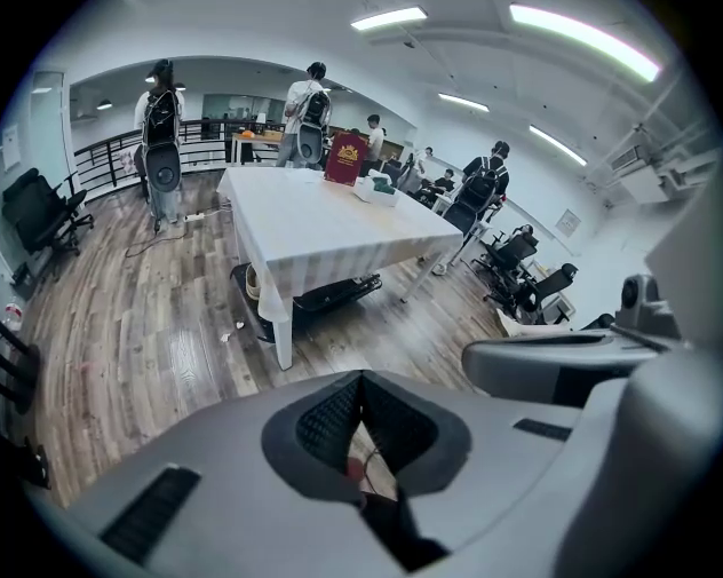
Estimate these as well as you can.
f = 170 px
What distance is the point at pixel (373, 191) from the camera at in cm? Roughly is fine. Just the number.
=> 65
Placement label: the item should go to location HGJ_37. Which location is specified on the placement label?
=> HGJ_37
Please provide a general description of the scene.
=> The photo shows a bright indoor room with white walls, a wood-patterned floor and long ceiling lights, viewed through a wide-angle lens. A table with a white covering stands in the middle, and several people, some wearing large backpack-like equipment, are around the room. Black office chairs are visible on both sides, and part of a grey device fills the foreground.
Estimate the distance between the camera and pixel (224, 380). Use cm. Roughly is fine. Just the number.
=> 60
Tell me the distance from the viewpoint to pixel (497, 286). Use cm. Roughly is fine. Just the number.
=> 225
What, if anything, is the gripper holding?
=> No object is visibly held by the gripper.
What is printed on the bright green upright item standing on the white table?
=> The upright item is dark red, with a gold design.
